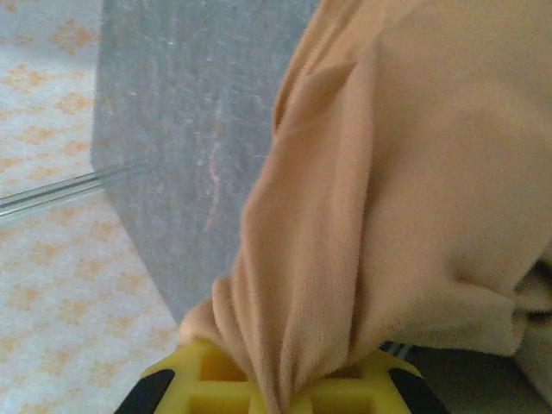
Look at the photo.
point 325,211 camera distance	0.07 meters
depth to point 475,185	0.08 meters
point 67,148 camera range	0.67 meters
